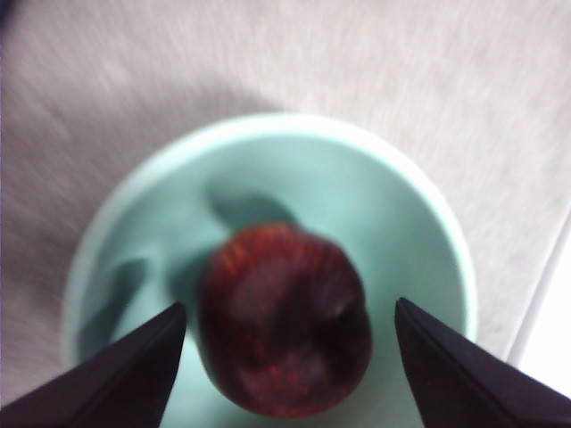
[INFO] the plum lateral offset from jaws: 0.3 centimetres left.
